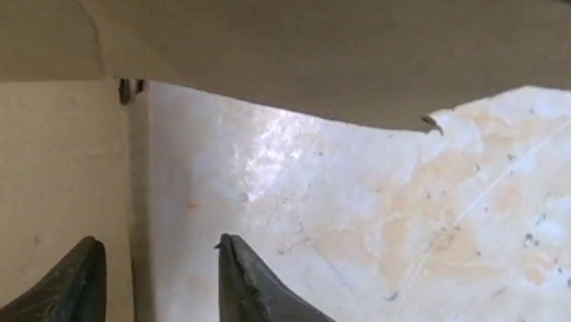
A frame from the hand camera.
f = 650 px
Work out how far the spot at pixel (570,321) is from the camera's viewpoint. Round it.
The spot at pixel (570,321) sits about 21cm away.
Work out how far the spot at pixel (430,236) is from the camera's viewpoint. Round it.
The spot at pixel (430,236) sits about 20cm away.
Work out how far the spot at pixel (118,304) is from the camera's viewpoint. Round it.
The spot at pixel (118,304) sits about 18cm away.
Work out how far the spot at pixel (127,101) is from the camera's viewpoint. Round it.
The spot at pixel (127,101) sits about 17cm away.
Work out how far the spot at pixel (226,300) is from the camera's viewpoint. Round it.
The spot at pixel (226,300) sits about 13cm away.
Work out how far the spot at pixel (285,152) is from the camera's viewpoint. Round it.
The spot at pixel (285,152) sits about 18cm away.
